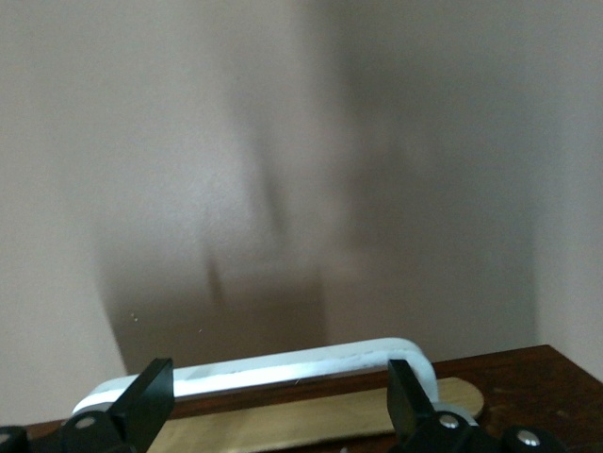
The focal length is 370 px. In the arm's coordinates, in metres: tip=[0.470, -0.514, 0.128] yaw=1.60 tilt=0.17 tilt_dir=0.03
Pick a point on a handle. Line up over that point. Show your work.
Handle: pixel (283, 364)
Where the gripper would land: (281, 368)
Gap right in the picture ≈ 0.001 m
Gap up in the picture ≈ 0.004 m
Picture right, in the arm's axes = (cos(yaw), sin(yaw)) = (cos(1.60), sin(1.60)) = (-0.029, 1.000)
Picture up, in the arm's axes = (-sin(yaw), cos(yaw)) = (-1.000, -0.029)
Move = gap right × picture right + gap up × picture up = 0.001 × (-0.029, 1.000) + 0.004 × (-1.000, -0.029) = (-0.004, 0.001) m
Goal = tip + move = (0.470, -0.514) + (-0.004, 0.001) = (0.466, -0.513) m
Length of the move = √((-0.004)² + 0.001²) = 0.004 m
Lined up already (within 0.02 m)? 0.004 < 0.02, so yes
